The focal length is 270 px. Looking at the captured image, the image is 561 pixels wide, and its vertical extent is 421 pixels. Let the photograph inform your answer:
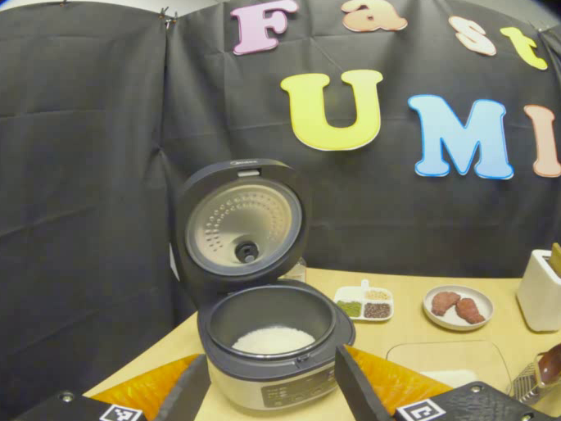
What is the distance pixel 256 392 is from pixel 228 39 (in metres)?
1.296

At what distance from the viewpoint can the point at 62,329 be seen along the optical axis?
0.569 metres

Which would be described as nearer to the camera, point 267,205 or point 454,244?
point 267,205

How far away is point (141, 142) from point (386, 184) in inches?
36.85

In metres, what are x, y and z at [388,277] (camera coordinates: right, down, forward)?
(0.374, 0.253, 0.819)

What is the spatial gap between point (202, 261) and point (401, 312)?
1.774 feet

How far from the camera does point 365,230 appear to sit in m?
0.881

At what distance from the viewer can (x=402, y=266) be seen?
2.832 ft

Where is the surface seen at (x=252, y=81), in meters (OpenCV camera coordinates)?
(-0.101, -0.570, 0.900)

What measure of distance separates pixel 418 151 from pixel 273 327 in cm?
74.2

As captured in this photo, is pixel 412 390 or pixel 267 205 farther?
pixel 267 205

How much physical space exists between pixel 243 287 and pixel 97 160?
0.740 meters

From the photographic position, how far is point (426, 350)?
437 millimetres

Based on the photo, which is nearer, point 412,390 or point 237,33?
point 412,390

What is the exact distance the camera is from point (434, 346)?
44.6 cm

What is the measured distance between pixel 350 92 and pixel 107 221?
3.265 ft

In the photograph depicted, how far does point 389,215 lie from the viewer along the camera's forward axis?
0.844m

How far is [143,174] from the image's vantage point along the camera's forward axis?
0.930 metres

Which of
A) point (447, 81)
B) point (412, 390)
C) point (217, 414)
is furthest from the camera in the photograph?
point (447, 81)

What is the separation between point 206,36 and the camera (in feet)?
2.982

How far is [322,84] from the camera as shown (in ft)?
2.690

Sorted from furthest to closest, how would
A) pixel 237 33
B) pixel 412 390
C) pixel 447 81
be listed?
1. pixel 237 33
2. pixel 447 81
3. pixel 412 390

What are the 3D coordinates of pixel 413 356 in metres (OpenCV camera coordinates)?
(0.293, 0.348, 0.428)
